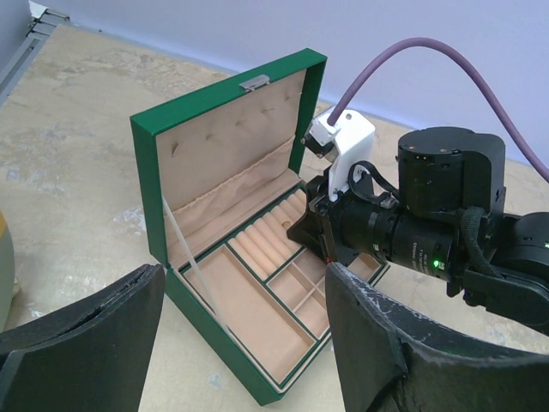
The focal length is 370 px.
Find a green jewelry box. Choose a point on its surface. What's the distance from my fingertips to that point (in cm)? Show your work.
Where the fingertips would meet: at (243, 272), depth ≈ 14.8 cm
Green jewelry box: at (218, 146), depth ≈ 36.6 cm
Ahead = object depth - fingertip depth = 36.6 - 14.8 = 21.8 cm
Right of the fingertips ≈ -3.6 cm
Down from the fingertips ≈ -8.7 cm
Total distance = sqrt(ahead^2 + right^2 + down^2) = sqrt(21.8^2 + (-3.6)^2 + (-8.7)^2) = 23.7 cm
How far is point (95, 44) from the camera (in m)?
0.62
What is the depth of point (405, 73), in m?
0.70
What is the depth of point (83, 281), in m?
0.41
